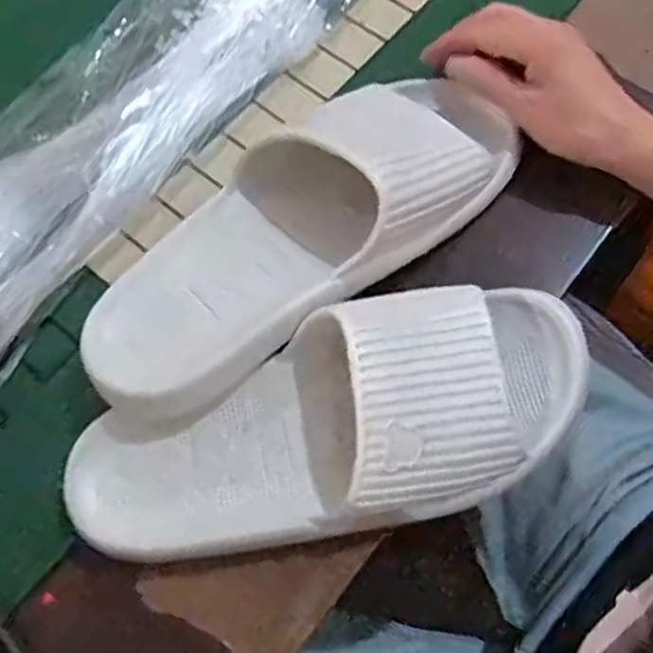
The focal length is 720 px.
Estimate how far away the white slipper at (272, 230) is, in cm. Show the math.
Opposite edges: (93, 387), (496, 106)
Real span parallel to the image plane: about 26.7 cm
Span in the image = sqrt((496 - 93)^2 + (387 - 106)^2) = 491 px
Depth = focal length * real span / span in the image = 720 * 26.7 / 491 = 39.2 cm
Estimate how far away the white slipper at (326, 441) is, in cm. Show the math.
Opposite edges: (63, 474), (586, 377)
Real span parallel to the image plane: about 26.7 cm
Span in the image = sqrt((586 - 63)^2 + (474 - 377)^2) = 532 px
Depth = focal length * real span / span in the image = 720 * 26.7 / 532 = 36.1 cm
